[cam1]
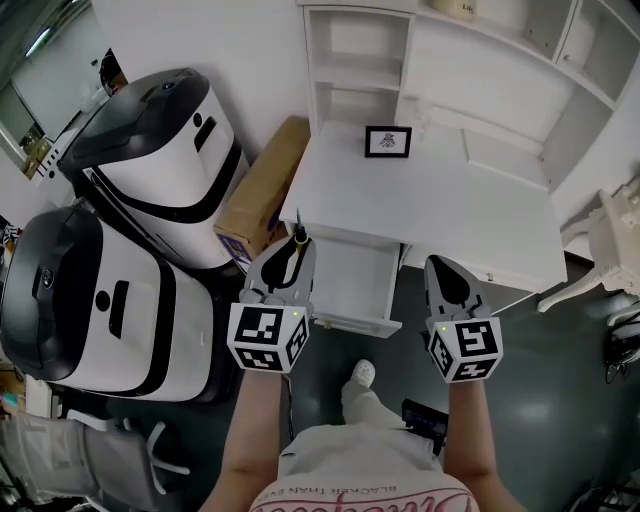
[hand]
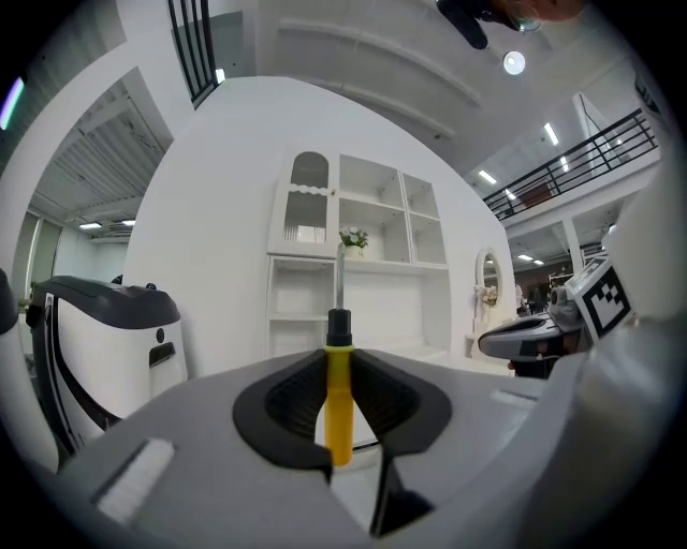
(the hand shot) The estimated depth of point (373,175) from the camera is 0.968 m.
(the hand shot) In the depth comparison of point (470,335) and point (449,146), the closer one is point (470,335).
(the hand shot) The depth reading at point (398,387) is 0.063 m.
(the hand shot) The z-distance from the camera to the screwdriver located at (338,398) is 0.096 m.
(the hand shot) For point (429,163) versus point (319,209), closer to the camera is point (319,209).
